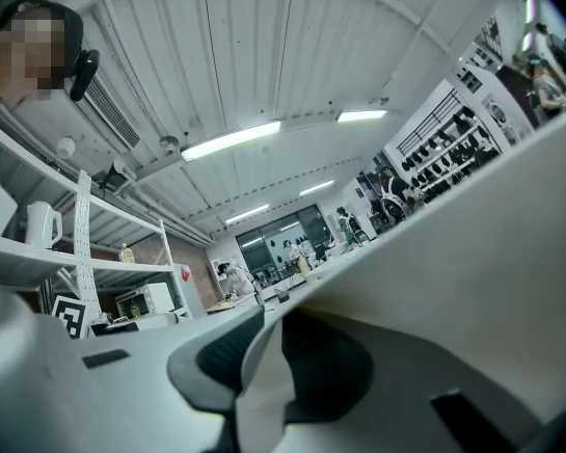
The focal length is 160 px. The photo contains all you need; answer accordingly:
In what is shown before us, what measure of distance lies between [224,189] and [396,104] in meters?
4.30

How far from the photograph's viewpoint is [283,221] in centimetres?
503.8

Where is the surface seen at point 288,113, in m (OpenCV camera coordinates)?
(0.094, -1.674, 2.042)

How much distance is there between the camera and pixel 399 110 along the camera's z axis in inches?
111.77

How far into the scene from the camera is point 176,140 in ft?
4.00

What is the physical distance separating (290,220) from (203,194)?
2870 mm

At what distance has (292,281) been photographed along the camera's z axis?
4531mm

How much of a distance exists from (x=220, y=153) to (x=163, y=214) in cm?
143.6

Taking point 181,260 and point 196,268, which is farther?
point 196,268

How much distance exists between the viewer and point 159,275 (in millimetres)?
1317

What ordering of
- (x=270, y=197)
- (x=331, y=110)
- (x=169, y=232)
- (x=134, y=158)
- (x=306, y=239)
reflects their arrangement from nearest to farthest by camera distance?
(x=134, y=158)
(x=331, y=110)
(x=169, y=232)
(x=270, y=197)
(x=306, y=239)

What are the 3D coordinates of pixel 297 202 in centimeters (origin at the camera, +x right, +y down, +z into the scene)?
(48.0, -80.2, 509.7)

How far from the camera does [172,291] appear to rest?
1.31 metres

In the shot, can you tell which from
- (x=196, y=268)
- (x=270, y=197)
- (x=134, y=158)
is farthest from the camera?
(x=270, y=197)

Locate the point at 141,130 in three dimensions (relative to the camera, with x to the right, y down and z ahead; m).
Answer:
(-1.540, -1.079, 1.184)

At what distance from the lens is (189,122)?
1.46 m

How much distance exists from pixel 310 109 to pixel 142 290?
9.953ft

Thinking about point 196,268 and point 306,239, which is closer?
point 196,268

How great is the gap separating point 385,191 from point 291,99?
180.4cm

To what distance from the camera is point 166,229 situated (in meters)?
2.64

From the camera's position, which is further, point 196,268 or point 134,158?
point 196,268

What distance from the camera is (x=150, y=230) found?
1.26 metres

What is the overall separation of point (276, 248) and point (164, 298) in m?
3.79
